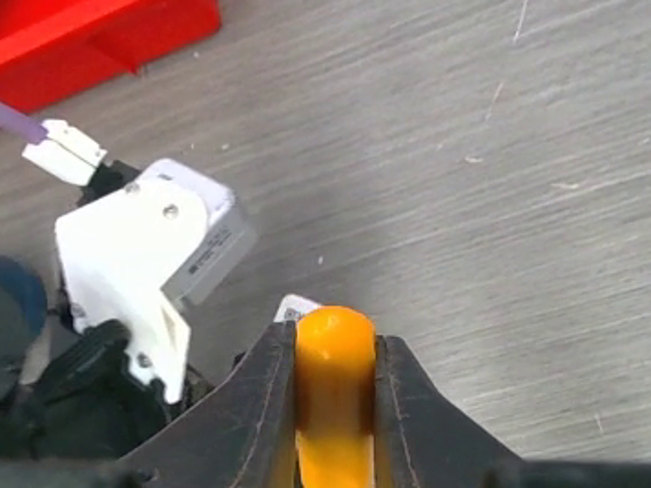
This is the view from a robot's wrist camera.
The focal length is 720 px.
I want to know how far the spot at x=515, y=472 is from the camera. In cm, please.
~3.6 cm
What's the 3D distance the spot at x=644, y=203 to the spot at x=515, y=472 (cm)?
~33.1 cm
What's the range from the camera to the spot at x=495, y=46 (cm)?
~37.3 cm
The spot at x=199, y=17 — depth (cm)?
~40.7 cm
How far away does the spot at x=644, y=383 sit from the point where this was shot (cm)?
~32.0 cm
